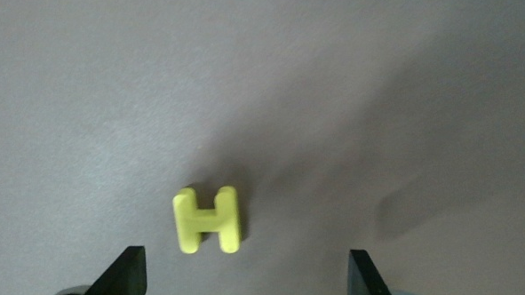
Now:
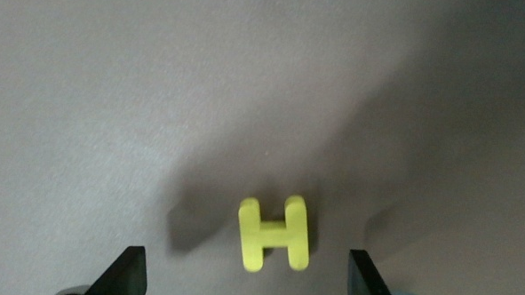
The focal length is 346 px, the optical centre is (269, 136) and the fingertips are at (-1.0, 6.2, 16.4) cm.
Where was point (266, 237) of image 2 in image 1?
[200, 224]
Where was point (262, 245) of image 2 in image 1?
[196, 231]
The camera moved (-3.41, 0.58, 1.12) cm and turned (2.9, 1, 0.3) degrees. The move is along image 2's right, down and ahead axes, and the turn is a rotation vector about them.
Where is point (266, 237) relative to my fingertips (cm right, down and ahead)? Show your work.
In image 1: (200, 224)
Lens distortion: small
Without the rotation = (200, 224) rotated by (-2.9, -1, -0.3) degrees = (193, 244)
Parallax in x = 193 − 266 = -73 px
Pixels from centre = 193 − 269 = -76 px
Depth = (focal length × move right − pixels from centre × move ahead) ÷ parallax = (346 × (-3.41) − (-76) × 1.12) ÷ (-73) = (-1179.86 − (-85.12)) ÷ (-73) = -1094.74 ÷ (-73) = 15.0 cm
Right of the camera = (x − centre x) × depth ÷ focal length = (266 − 269) × 15.0 ÷ 346 = -0.1 cm
Down from the camera = (y − centre y) × depth ÷ focal length = (237 − 136) × 15.0 ÷ 346 = 4.4 cm
From the fingertips = (right, down, depth) − fingertips = (-0.1, 4.4, 15.0) − (-1.0, 6.2, 16.4) = (0.9, -1.8, -1.4) cm
Is that point where the fingertips would close? no
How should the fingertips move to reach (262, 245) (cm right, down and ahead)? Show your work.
In image 1: (196, 231)
Lens distortion: small
Without the rotation = (196, 231) rotated by (-2.9, -1, -0.3) degrees = (189, 251)
Parallax in x = 189 − 262 = -73 px
Pixels from centre = 189 − 269 = -80 px
Depth = (focal length × move right − pixels from centre × move ahead) ÷ parallax = (346 × (-3.41) − (-80) × 1.12) ÷ (-73) = (-1179.86 − (-89.6)) ÷ (-73) = -1090.26 ÷ (-73) = 14.9 cm
Right of the camera = (x − centre x) × depth ÷ focal length = (262 − 269) × 14.9 ÷ 346 = -0.3 cm
Down from the camera = (y − centre y) × depth ÷ focal length = (245 − 136) × 14.9 ÷ 346 = 4.7 cm
From the fingertips = (right, down, depth) − fingertips = (-0.3, 4.7, 14.9) − (-1.0, 6.2, 16.4) = (0.7, -1.5, -1.5) cm
Is that point where the fingertips would close? maybe
